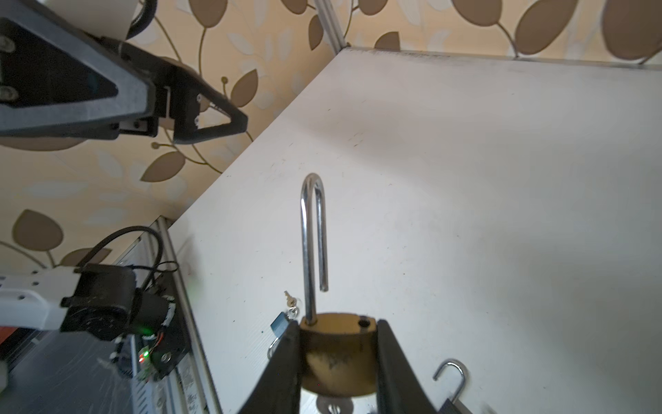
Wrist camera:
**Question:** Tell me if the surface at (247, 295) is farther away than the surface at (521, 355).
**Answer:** yes

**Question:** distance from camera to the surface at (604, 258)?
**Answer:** ~23.7cm

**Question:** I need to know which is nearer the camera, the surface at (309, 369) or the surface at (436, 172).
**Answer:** the surface at (309, 369)

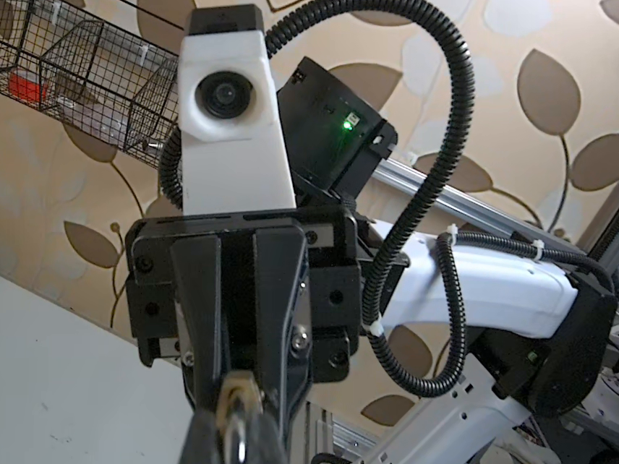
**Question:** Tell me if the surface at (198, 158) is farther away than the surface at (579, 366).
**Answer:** no

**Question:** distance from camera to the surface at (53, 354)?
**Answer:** ~67.1cm

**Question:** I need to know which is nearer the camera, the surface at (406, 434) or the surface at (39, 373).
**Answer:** the surface at (406, 434)

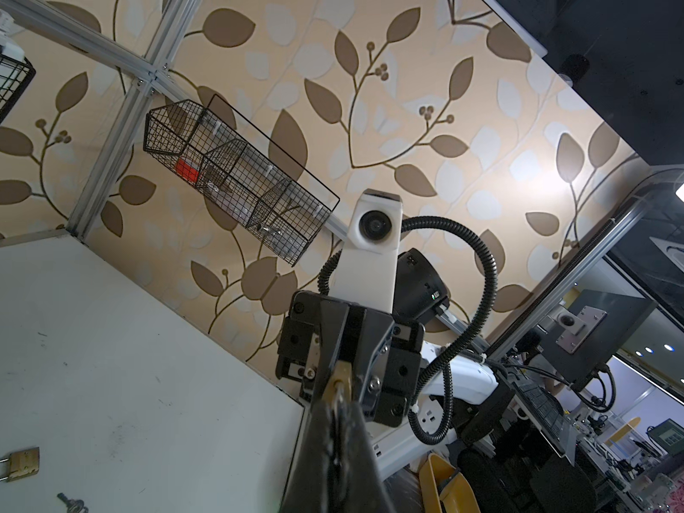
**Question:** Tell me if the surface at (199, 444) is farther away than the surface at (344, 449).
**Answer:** yes

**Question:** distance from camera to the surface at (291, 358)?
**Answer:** ~21.7cm

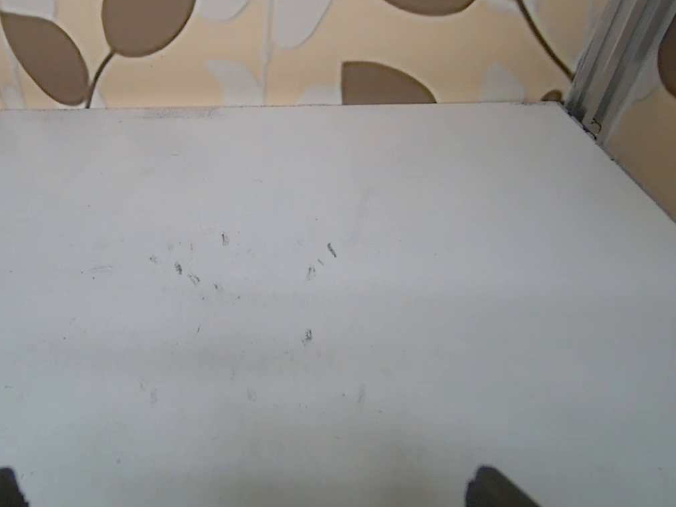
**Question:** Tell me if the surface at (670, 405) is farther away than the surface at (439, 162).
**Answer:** no

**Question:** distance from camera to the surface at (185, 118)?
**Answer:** ~40.6cm

